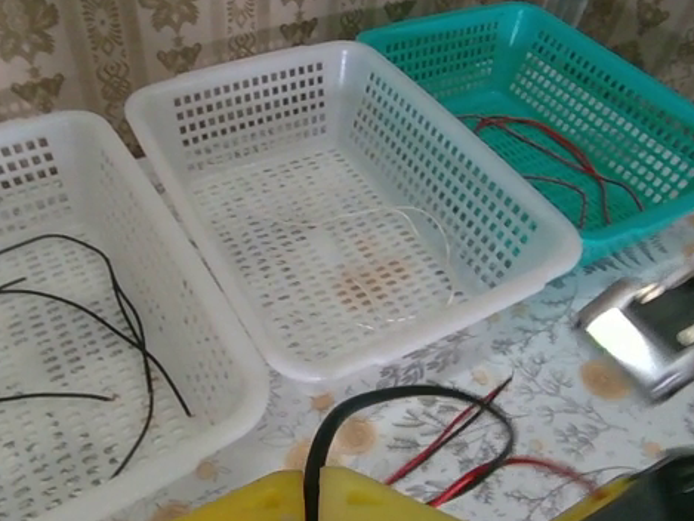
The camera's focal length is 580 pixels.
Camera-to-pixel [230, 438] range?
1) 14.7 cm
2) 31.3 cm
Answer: 2
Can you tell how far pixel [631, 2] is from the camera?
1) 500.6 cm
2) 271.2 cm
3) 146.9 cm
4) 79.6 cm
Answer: 4
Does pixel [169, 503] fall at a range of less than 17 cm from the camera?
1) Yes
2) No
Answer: 2
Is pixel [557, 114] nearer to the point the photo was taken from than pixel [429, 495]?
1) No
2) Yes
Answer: 1
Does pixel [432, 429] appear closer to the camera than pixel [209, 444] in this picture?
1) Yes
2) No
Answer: 2
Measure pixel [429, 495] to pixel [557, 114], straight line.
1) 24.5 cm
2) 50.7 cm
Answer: 2
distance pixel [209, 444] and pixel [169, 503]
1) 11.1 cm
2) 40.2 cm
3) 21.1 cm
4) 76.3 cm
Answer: 1
